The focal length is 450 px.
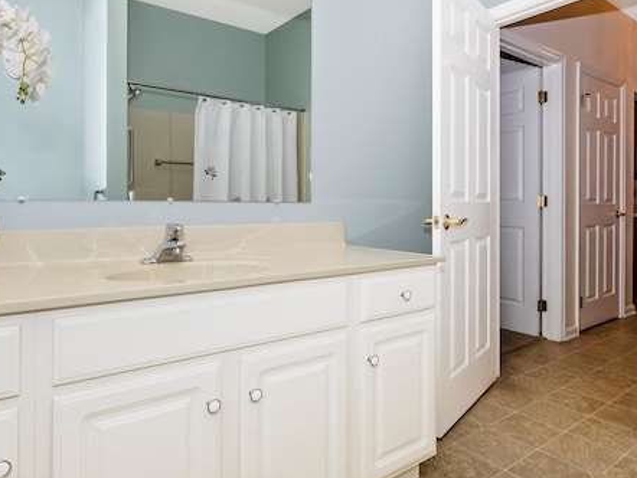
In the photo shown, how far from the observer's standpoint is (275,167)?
1.75 metres

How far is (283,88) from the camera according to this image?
174cm

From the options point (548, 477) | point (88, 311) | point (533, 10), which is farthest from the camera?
point (533, 10)

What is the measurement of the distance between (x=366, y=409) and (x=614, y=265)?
10.6ft

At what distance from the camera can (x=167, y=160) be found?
5.04 feet

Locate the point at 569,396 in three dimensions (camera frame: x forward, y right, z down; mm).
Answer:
(2230, 1271, 791)

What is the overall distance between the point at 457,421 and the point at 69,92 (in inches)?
76.7

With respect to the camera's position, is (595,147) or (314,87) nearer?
(314,87)

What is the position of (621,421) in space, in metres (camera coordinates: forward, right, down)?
(1.96, 1.35, 0.81)

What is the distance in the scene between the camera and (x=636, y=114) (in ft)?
14.2

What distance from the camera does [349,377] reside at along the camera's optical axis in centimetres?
132

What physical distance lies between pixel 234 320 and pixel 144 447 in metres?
0.31

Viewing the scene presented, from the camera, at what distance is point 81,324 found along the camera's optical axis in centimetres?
91

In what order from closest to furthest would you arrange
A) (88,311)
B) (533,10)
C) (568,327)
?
(88,311), (533,10), (568,327)

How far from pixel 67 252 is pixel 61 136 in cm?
34

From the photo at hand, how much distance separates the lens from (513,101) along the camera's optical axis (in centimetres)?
325

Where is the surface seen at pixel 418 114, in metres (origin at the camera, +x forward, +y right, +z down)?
(2.22, 0.51, -0.63)

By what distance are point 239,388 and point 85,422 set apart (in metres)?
0.32

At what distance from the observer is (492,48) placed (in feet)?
7.43

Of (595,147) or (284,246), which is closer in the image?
(284,246)

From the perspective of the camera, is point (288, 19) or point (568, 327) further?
point (568, 327)

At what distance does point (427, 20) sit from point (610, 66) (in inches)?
90.7

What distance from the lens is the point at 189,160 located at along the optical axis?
5.18 ft
